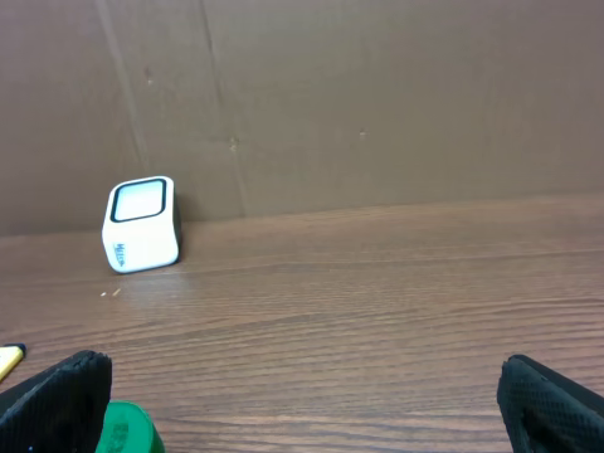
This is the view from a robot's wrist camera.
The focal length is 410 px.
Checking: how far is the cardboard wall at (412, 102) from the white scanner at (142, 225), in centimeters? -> around 39.1 cm
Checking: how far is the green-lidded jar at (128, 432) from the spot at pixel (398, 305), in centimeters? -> around 26.9 cm
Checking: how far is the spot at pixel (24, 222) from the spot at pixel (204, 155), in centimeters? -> around 36.5 cm
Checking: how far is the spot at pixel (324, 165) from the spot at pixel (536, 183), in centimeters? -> around 31.0 cm
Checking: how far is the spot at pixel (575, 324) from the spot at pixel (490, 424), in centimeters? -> around 14.2 cm
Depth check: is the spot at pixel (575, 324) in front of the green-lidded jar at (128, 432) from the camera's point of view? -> no
